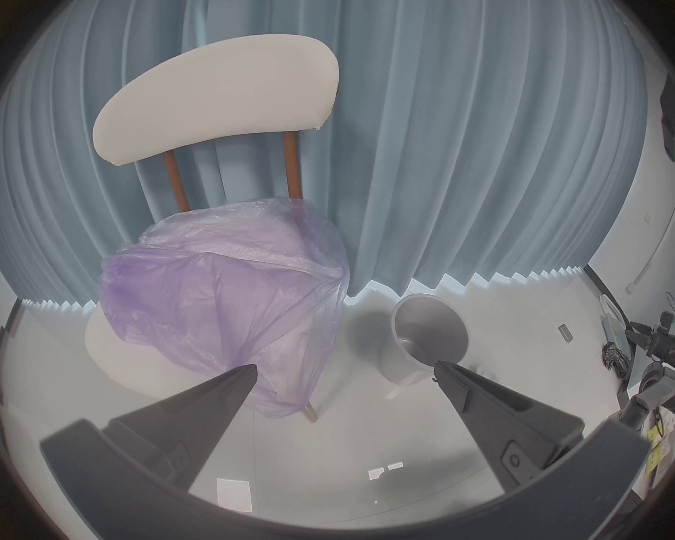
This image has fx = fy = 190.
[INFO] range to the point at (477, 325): 689 mm.
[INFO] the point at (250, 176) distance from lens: 444 mm.
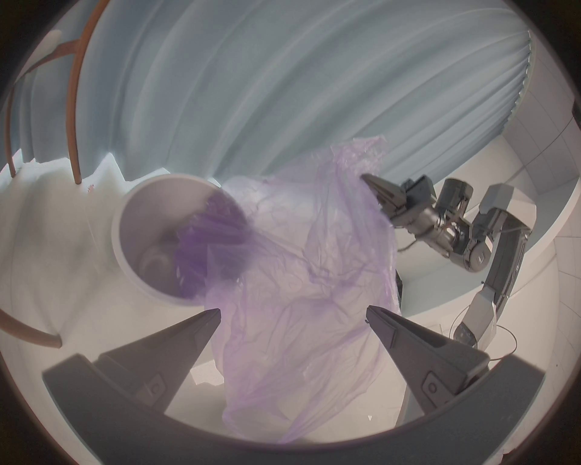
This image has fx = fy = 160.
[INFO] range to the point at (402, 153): 748 mm.
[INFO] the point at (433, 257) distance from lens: 1577 mm.
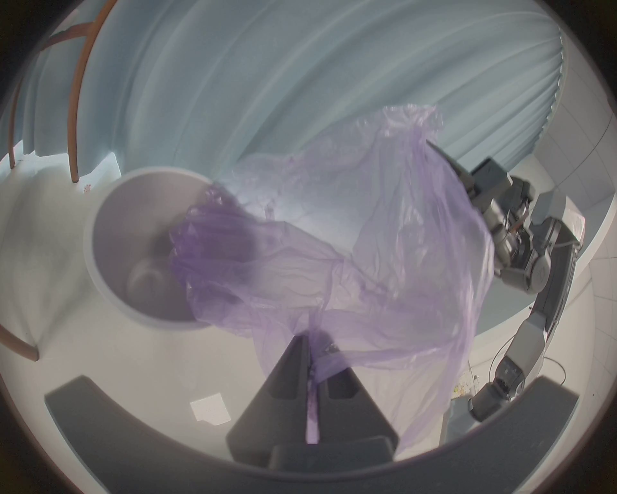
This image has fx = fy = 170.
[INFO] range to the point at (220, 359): 295 mm.
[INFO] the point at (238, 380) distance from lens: 293 mm.
